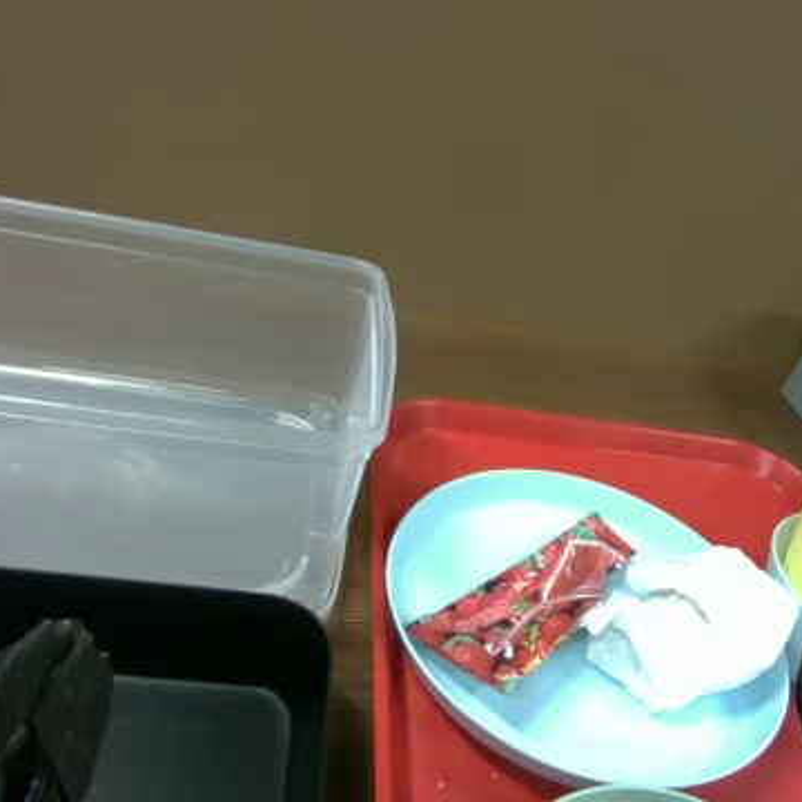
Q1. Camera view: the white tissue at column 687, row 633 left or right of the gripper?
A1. Right

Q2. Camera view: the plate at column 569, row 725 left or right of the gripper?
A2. Right

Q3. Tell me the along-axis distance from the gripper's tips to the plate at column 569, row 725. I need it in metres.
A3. 0.133 metres

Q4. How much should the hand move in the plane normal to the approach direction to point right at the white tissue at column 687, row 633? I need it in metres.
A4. Right by 0.099 metres and down by 0.150 metres

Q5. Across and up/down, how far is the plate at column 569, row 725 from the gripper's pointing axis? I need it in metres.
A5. Right by 0.047 metres and down by 0.172 metres

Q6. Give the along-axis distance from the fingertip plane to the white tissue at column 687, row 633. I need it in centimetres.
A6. 16.0 centimetres

